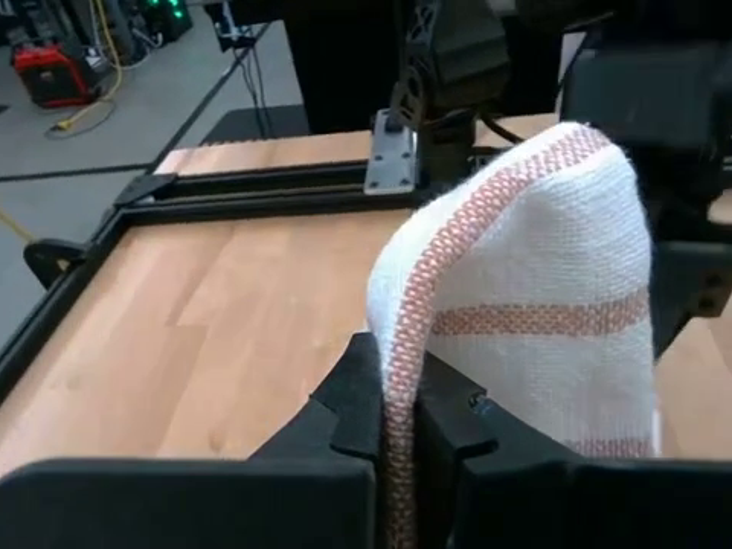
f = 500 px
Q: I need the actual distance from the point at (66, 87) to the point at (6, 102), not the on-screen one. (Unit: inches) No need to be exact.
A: approximately 33 in
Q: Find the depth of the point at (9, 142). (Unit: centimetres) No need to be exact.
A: approximately 341 cm
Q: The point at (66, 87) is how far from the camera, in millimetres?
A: approximately 3736 mm
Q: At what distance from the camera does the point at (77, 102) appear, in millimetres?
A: approximately 3794 mm
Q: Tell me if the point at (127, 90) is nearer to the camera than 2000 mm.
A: no
